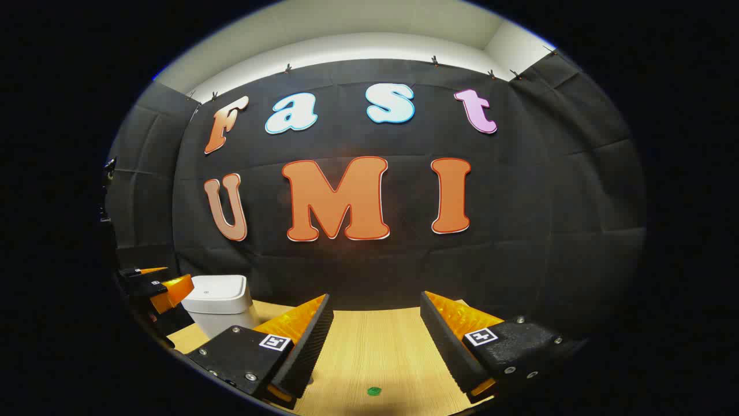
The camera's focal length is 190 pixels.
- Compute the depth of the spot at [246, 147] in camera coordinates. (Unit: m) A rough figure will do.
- around 0.58 meters
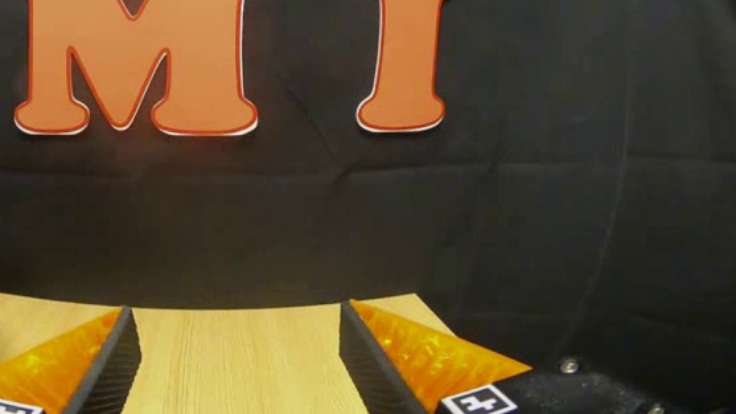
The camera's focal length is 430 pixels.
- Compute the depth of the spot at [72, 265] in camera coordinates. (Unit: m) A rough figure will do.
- around 0.55 meters
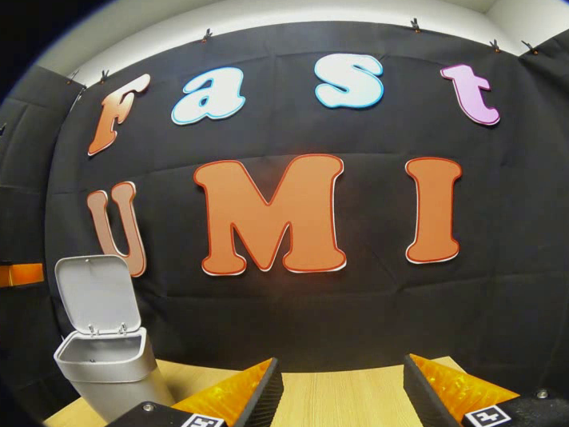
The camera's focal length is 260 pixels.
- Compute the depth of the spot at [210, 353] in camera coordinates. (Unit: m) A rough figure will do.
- around 0.61 meters
